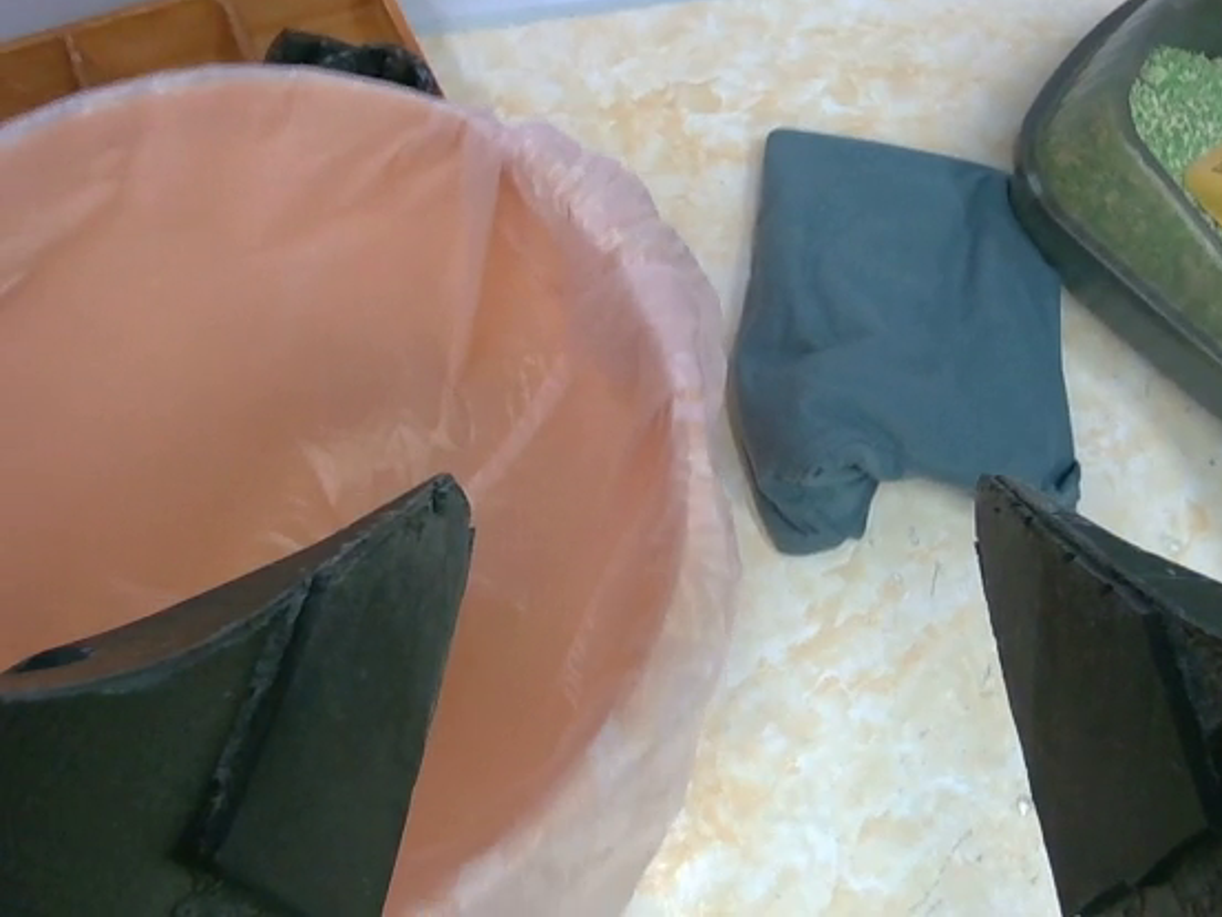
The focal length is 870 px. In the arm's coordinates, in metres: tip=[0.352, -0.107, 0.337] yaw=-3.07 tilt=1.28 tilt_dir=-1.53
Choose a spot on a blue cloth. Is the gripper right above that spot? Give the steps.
Blue cloth: at (896, 354)
Where the gripper would land: (698, 582)
Error right in the image: about 0.115 m
Error up in the image: about 0.158 m
Image right, in the arm's axes = (cos(yaw), sin(yaw)) = (cos(-3.07), sin(-3.07)) = (-0.997, -0.072)
Image up, in the arm's axes = (-sin(yaw), cos(yaw)) = (0.072, -0.997)
Move = error right * image right + error up * image up = 0.115 * (-0.997, -0.072) + 0.158 * (0.072, -0.997) = (-0.103, -0.166) m
New position = tip + move = (0.352, -0.107) + (-0.103, -0.166) = (0.249, -0.273) m
Length of the move = sqrt((-0.103)^2 + (-0.166)^2) = 0.195 m
Lined up (within 0.02 m)? 0.195 >= 0.02, so no
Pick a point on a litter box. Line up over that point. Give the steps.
Litter box: at (1136, 253)
Where the gripper would land: (698, 582)
Error right in the image: about 0.247 m
Error up in the image: about 0.213 m
Image right, in the arm's axes = (cos(yaw), sin(yaw)) = (cos(-3.07), sin(-3.07)) = (-0.997, -0.072)
Image up, in the arm's axes = (-sin(yaw), cos(yaw)) = (0.072, -0.997)
Move = error right * image right + error up * image up = 0.247 * (-0.997, -0.072) + 0.213 * (0.072, -0.997) = (-0.231, -0.230) m
New position = tip + move = (0.352, -0.107) + (-0.231, -0.230) = (0.121, -0.337) m
Length of the move = sqrt((-0.231)^2 + (-0.230)^2) = 0.326 m
Lined up before moving (within 0.02 m)? 0.326 >= 0.02, so no
